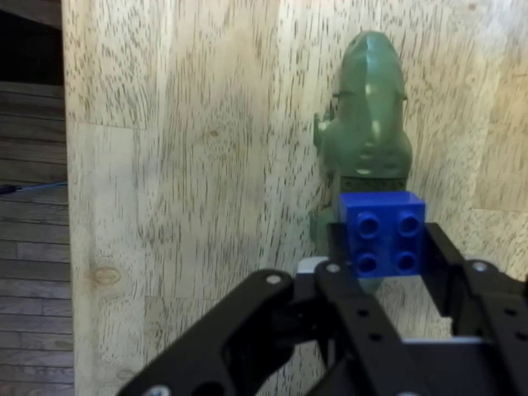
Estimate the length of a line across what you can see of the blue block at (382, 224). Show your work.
Actual span ≈ 3.5 cm
Edge pixels: (382, 192), (384, 276)
Apparent span = sqrt((384 - 382)^2 + (276 - 192)^2) = 84 px
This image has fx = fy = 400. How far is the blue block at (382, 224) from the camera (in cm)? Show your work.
Depth = focal length * actual span / apparent span = 400 * 3.5 / 84 = 16.7 cm
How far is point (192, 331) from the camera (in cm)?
9.7
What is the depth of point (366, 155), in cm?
17.9
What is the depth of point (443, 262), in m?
0.137
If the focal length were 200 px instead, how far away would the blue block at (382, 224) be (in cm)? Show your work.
Depth = focal length * actual span / apparent span = 200 * 3.5 / 84 = 8.3 cm
